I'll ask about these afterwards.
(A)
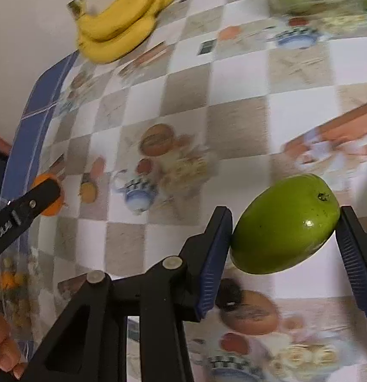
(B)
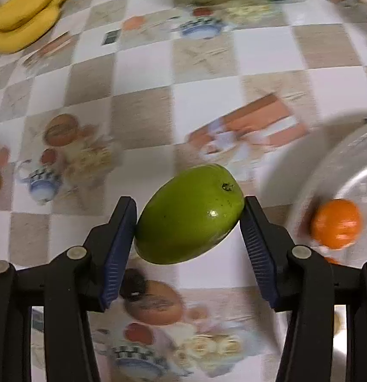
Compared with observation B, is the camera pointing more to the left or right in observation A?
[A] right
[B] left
B
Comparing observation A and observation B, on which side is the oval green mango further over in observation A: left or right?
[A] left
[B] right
B
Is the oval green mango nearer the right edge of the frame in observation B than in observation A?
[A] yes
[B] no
B
